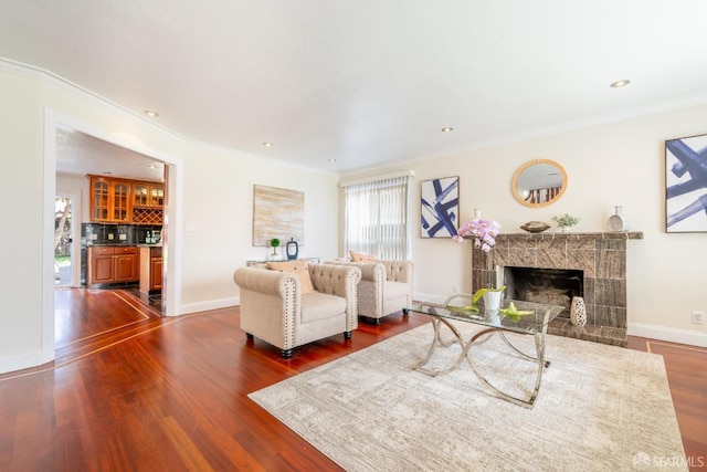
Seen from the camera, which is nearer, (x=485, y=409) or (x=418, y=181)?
(x=485, y=409)

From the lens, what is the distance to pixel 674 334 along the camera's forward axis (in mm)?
3104

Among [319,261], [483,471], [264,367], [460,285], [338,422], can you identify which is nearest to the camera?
[483,471]

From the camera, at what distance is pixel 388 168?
558cm

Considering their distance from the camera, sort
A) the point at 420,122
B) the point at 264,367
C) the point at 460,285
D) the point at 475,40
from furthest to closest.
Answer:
1. the point at 460,285
2. the point at 420,122
3. the point at 264,367
4. the point at 475,40

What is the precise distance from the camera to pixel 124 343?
3.05 metres

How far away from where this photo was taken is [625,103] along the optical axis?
310 cm

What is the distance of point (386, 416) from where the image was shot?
1.80 metres

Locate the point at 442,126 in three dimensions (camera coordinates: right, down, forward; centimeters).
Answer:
(112, -138, 374)

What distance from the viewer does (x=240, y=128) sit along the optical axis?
3.79m

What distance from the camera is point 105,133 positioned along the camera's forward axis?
3.05 meters

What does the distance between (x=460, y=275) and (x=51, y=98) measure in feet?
16.7

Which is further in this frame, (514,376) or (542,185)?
(542,185)

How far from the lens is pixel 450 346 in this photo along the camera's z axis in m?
2.93

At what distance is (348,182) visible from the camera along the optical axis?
6.10 m

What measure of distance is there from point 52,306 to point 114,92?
6.71 feet

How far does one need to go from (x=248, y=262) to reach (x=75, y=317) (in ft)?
7.53

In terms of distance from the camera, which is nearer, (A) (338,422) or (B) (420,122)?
(A) (338,422)

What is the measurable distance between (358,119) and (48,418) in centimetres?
354

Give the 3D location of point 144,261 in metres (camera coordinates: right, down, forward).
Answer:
(-4.05, 0.49, 5.72)

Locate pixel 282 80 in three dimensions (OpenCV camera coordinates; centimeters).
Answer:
(-63, -137, 260)

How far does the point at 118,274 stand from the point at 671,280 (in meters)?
9.22

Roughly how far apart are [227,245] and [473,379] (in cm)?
392
